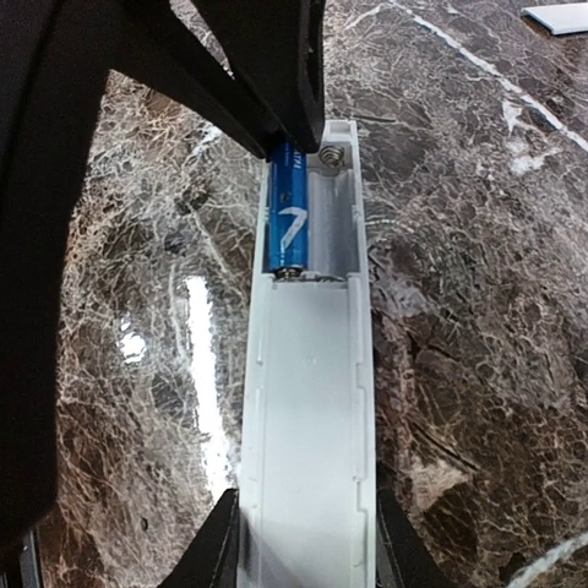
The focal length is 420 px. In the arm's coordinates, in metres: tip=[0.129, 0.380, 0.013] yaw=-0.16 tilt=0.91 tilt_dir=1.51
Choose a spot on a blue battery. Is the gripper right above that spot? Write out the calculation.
Blue battery: pixel (288, 199)
Going straight down, the gripper lands at: (309, 508)
Gap right in the picture ≈ -0.002 m
Gap up in the picture ≈ 0.077 m
Picture right, in the arm's axes = (cos(yaw), sin(yaw)) = (cos(-0.16), sin(-0.16)) = (0.987, -0.159)
Picture up, in the arm's axes = (-sin(yaw), cos(yaw)) = (0.159, 0.987)
Move = gap right · picture right + gap up · picture up = -0.002 · (0.987, -0.159) + 0.077 · (0.159, 0.987) = (0.010, 0.076) m
New position = tip + move = (0.129, 0.380) + (0.010, 0.076) = (0.139, 0.456) m
Distance to move = √(0.010² + 0.076²) = 0.077 m
Lined up (within 0.02 m)? 0.077 ≥ 0.02, so no
